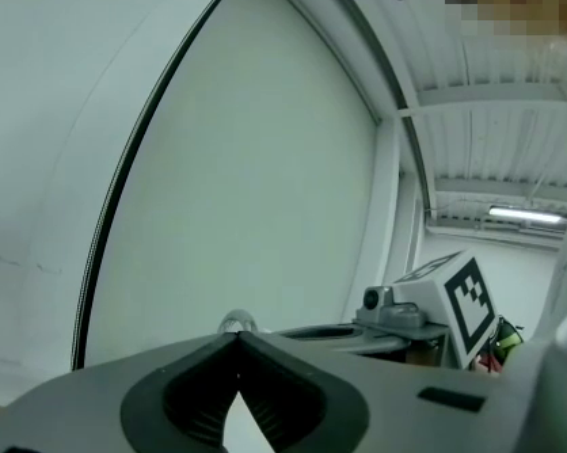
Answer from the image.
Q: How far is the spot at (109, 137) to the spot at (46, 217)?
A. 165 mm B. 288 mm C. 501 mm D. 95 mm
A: A
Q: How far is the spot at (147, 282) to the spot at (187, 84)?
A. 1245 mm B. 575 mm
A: B
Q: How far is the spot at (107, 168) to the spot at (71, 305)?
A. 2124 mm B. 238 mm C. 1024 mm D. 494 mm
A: B
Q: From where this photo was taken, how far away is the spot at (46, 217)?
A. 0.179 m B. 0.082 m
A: A
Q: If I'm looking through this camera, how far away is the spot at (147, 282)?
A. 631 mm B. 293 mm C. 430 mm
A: C
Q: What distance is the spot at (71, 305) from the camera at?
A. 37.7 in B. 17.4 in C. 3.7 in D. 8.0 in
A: D
